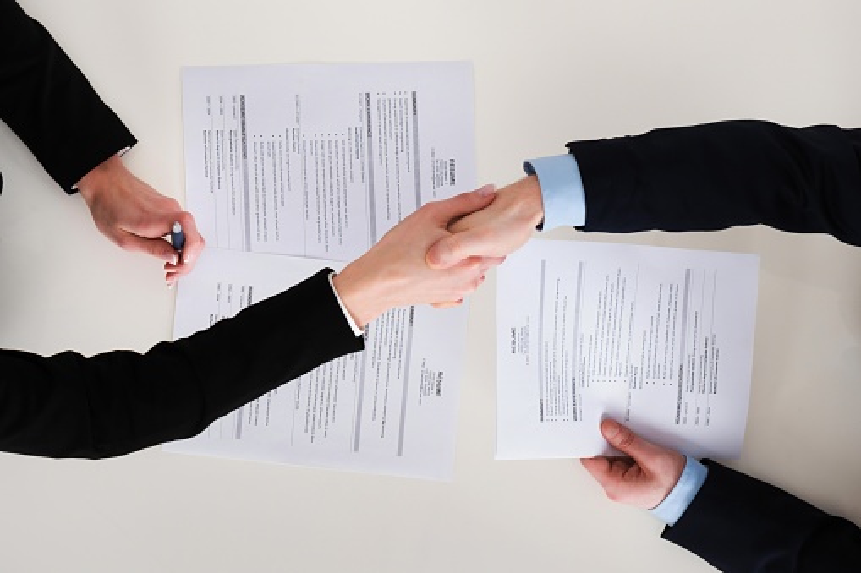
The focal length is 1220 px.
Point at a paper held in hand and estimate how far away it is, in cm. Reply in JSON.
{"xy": [623, 349], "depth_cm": 129.5}
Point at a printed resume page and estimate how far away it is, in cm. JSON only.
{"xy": [340, 391], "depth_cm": 129.0}
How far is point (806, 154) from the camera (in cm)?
117.0
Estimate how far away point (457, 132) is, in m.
1.276
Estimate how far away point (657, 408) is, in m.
1.305
